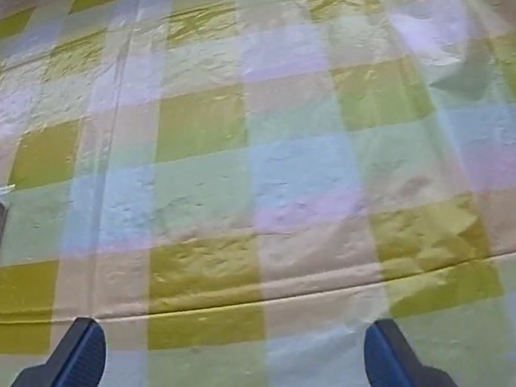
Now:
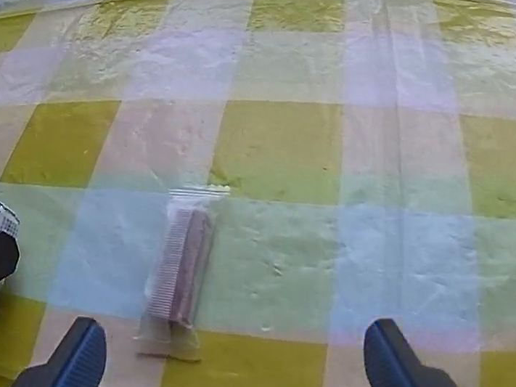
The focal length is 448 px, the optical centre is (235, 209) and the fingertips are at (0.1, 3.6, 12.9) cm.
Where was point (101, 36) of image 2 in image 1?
out of view
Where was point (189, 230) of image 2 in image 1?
out of view
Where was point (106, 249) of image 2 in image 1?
out of view
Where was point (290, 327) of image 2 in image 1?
[41, 254]
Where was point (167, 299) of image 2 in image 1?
out of view
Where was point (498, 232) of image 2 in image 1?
[171, 169]
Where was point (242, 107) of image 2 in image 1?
[29, 135]
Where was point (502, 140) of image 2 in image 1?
[187, 108]
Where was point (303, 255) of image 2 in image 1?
[50, 213]
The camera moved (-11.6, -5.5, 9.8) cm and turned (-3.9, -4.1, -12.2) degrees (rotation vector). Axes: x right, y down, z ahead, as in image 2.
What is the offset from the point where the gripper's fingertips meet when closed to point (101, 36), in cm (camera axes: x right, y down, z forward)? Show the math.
In image 1: out of view, so can't triangulate
Estimated depth ≈ 26.2 cm
Right of the camera ≈ -8.6 cm
Down from the camera ≈ -11.0 cm
Offset = (right, down, depth) - fingertips = (-8.6, -11.0, 26.2) - (0.1, 3.6, 12.9) = (-8.7, -14.6, 13.3) cm
Between the fingers? no
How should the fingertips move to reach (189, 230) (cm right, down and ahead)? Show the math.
In image 1: out of view, so can't triangulate
Estimated depth ≈ 16.7 cm
Right of the camera = (x - centre x) × depth / focal length = (189 - 235) × 16.7 / 448 = -1.7 cm
Down from the camera = (y - centre y) × depth / focal length = (230 - 209) × 16.7 / 448 = 0.8 cm
Offset = (right, down, depth) - fingertips = (-1.7, 0.8, 16.7) - (0.1, 3.6, 12.9) = (-1.8, -2.8, 3.8) cm
Between the fingers? no
